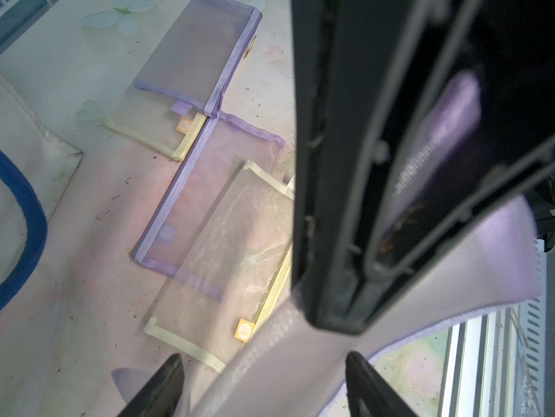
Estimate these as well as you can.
Comparing point [407, 389] with point [36, 53], the object at greater depth is point [36, 53].
The camera is separated from point [221, 182] by 308 mm.
From the viewpoint of this photo, point [202, 121] is 328 mm away.
Point [491, 392] sits 289 mm from the camera.
